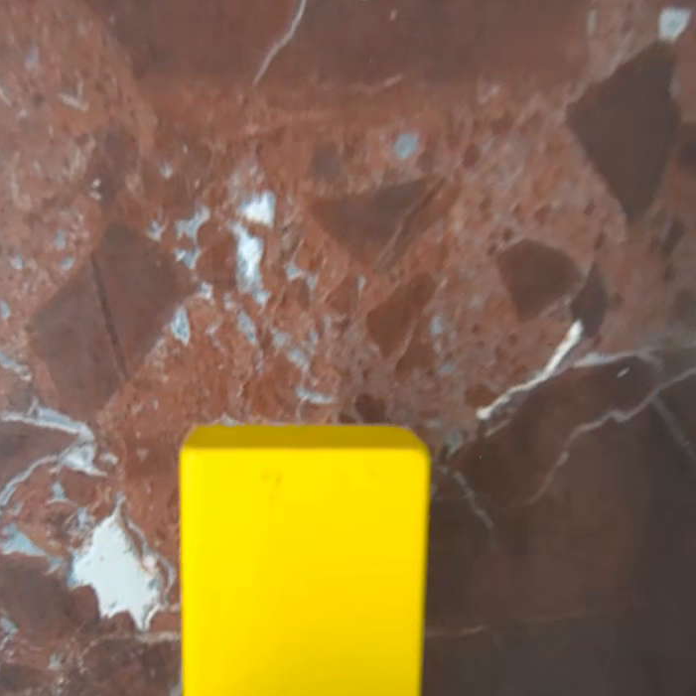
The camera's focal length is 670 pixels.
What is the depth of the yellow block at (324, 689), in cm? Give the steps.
True span ≈ 2.9 cm
Opposite edges: (182, 689), (419, 689)
Apparent span = 419 - 182 = 237 px
Distance = focal length × true span / apparent span = 670 × 2.9 / 237 = 8.2 cm
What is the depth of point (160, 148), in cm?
12.3
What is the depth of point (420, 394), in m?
0.134
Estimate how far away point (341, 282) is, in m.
0.130
